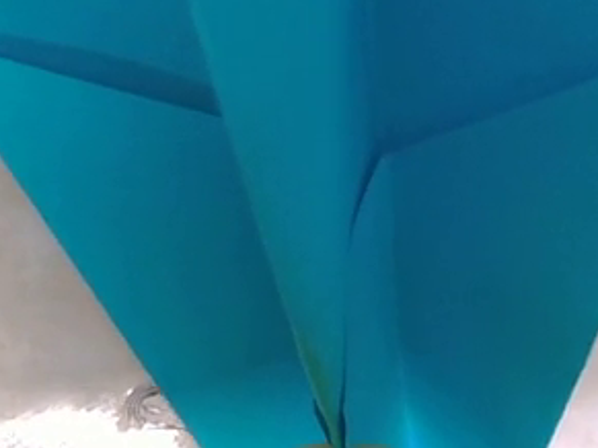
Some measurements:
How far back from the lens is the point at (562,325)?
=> 12.6 cm
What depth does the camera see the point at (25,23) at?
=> 9.8 cm
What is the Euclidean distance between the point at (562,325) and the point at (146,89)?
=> 7.3 cm
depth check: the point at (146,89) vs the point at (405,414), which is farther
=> the point at (405,414)
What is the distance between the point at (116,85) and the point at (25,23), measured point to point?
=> 1.3 cm
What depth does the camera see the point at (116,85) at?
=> 10.2 cm
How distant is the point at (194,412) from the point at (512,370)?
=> 4.9 cm
